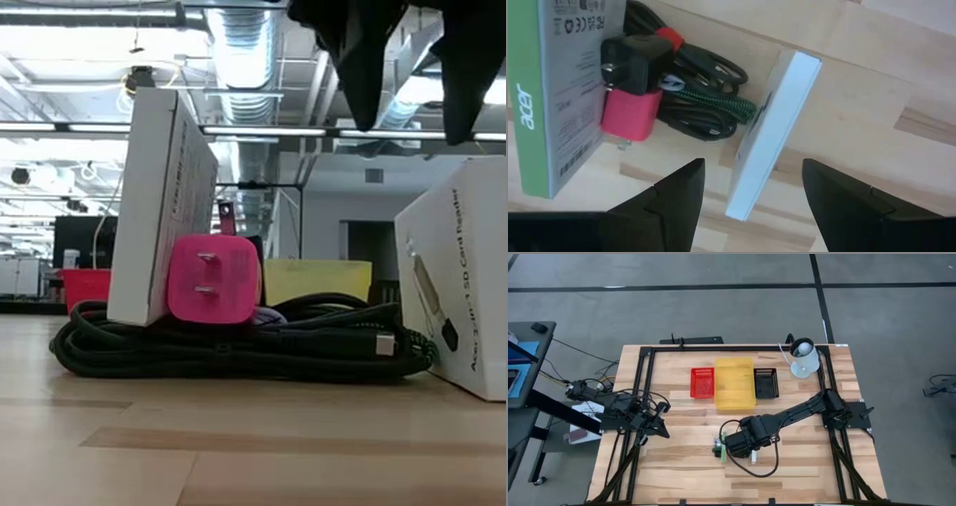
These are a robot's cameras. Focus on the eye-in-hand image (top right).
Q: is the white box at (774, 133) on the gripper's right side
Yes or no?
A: yes
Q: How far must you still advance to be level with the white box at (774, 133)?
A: Roughly 2.8 cm ahead of the tips.
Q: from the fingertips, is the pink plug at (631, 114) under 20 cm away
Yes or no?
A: yes
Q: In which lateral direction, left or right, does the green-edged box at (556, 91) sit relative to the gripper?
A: From what I can see, left.
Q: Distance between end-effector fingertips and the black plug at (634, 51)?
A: Roughly 9.9 cm.
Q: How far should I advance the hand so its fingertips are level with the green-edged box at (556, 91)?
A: Approximately 1.2 cm.
